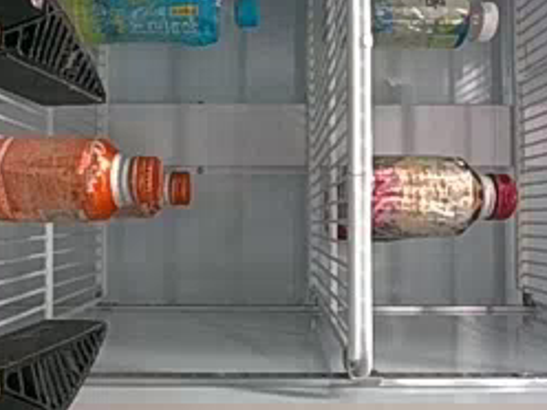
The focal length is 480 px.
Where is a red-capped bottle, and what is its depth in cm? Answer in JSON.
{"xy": [426, 197], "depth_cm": 36.4}
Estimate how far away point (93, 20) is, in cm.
49.6
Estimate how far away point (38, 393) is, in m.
0.142
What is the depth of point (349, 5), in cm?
31.9
